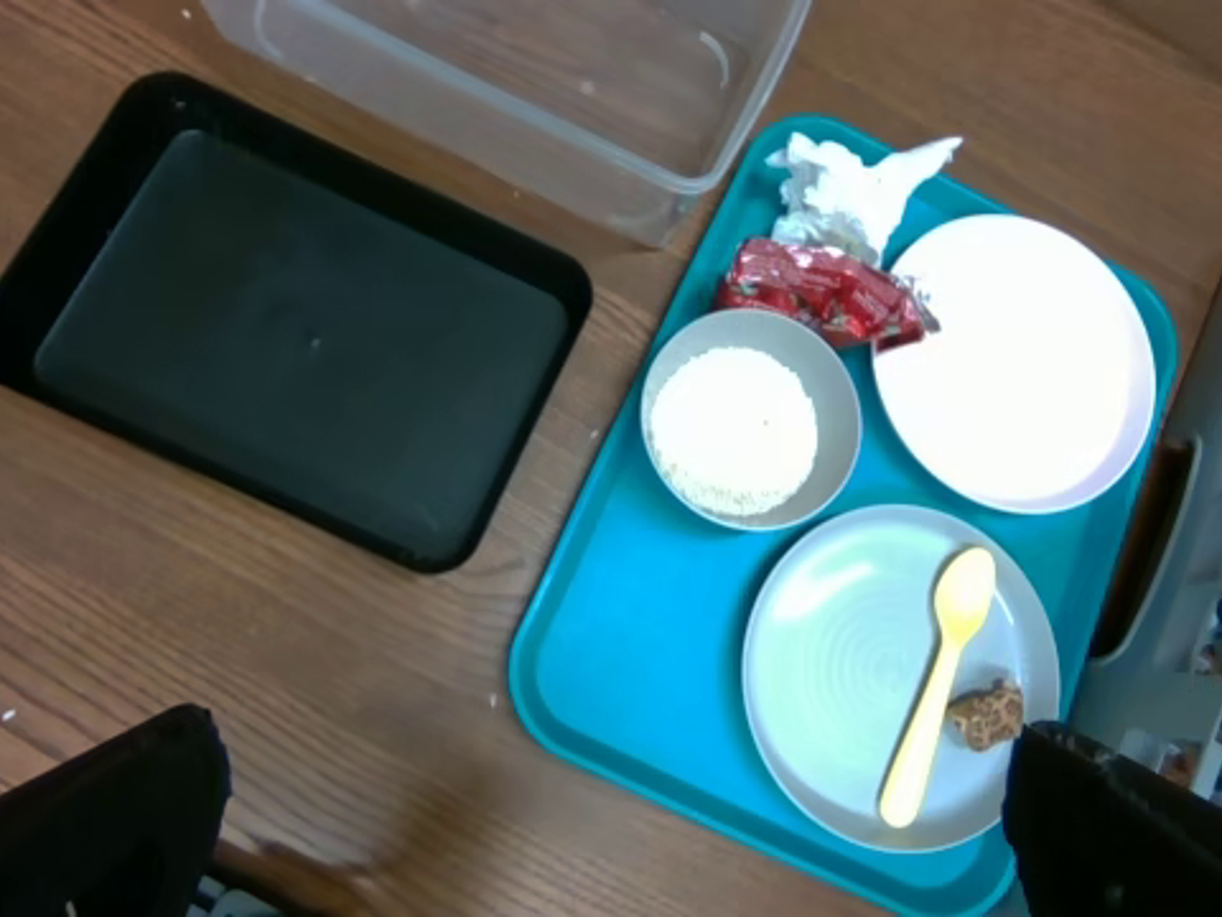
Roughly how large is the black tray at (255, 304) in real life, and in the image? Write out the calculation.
Actual span ~ 27.3 cm
Edges: (49, 208), (528, 434)
Span in the image = sqrt((528 - 49)**2 + (434 - 208)**2) = 530 px
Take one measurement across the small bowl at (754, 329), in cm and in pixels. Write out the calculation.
Actual span ~ 12.0 cm
Edges: (752, 309), (752, 528)
Span in the image = 528 - 309 = 219 px
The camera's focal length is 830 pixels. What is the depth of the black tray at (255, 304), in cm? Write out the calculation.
Distance = focal length * actual span / span in the image = 830 * 27.3 / 530 = 42.8 cm
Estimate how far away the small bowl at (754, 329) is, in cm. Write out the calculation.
Distance = focal length * actual span / span in the image = 830 * 12.0 / 219 = 45.5 cm
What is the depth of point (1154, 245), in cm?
55.3
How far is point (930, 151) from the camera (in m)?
0.49
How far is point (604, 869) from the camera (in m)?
0.43
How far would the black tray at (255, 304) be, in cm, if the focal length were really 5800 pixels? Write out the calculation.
Distance = focal length * actual span / span in the image = 5800 * 27.3 / 530 = 298.8 cm
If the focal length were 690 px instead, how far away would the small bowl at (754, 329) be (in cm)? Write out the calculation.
Distance = focal length * actual span / span in the image = 690 * 12.0 / 219 = 37.8 cm
